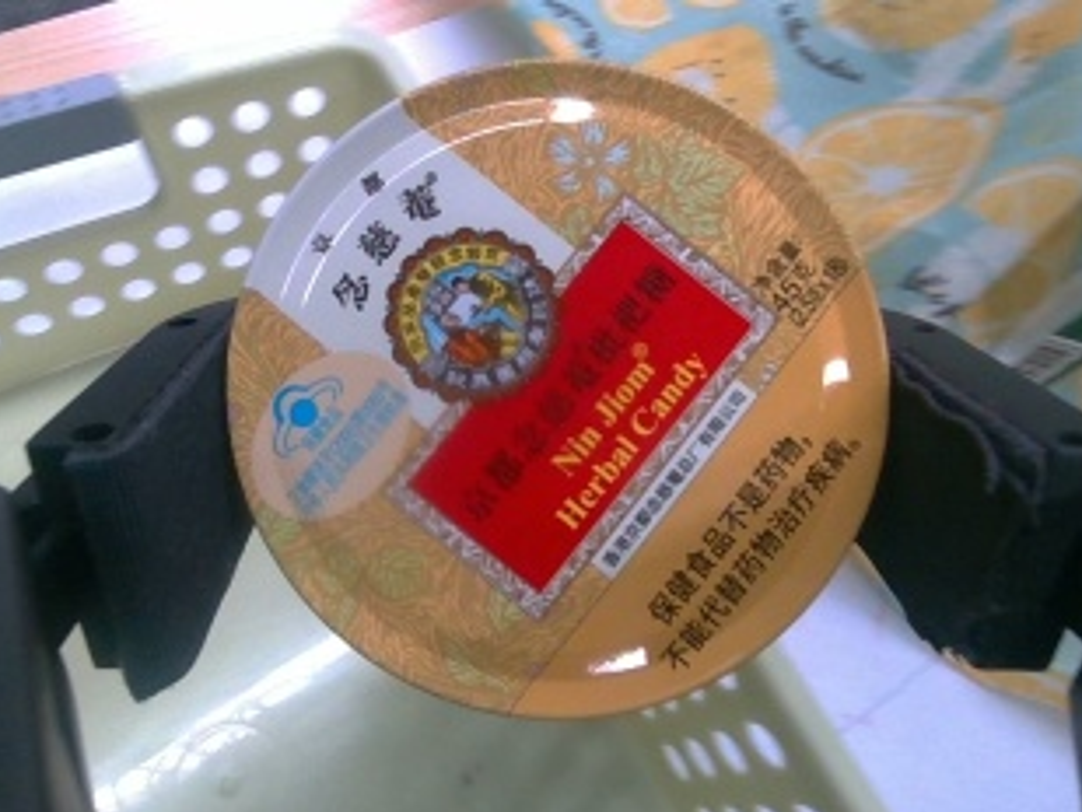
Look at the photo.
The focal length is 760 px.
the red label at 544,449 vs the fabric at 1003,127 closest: red label
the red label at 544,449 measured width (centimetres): 1.3
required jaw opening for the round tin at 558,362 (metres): 0.061
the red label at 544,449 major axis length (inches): 1.2
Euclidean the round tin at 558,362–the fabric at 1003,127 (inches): 6.7
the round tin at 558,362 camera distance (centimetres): 6.9
